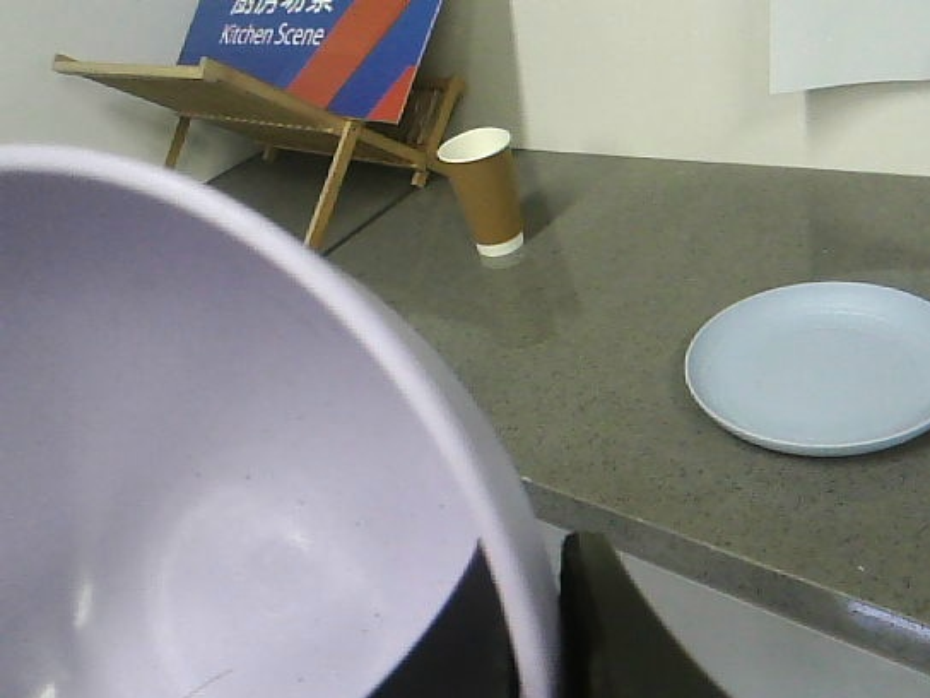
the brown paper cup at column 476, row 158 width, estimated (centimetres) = 6.9
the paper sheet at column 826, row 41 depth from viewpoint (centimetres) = 90.6
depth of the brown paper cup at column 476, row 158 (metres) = 1.017
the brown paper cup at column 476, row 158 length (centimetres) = 15.0
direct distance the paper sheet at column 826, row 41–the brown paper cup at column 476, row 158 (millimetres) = 411
